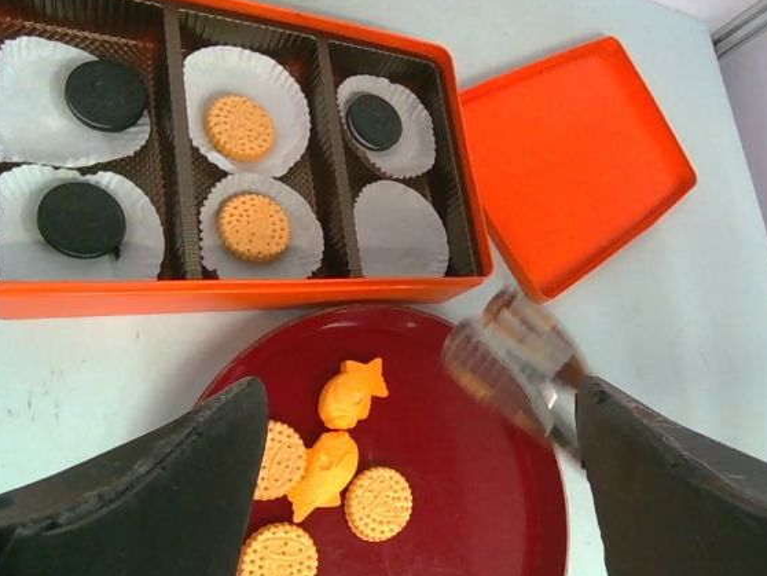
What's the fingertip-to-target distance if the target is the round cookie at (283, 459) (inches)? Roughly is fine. 10 inches
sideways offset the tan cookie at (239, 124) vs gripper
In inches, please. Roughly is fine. 5 inches left
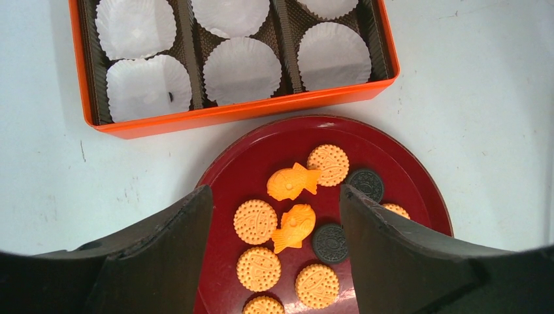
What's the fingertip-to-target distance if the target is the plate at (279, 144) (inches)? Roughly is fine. 7 inches
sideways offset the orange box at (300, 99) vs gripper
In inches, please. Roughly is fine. 1 inch right
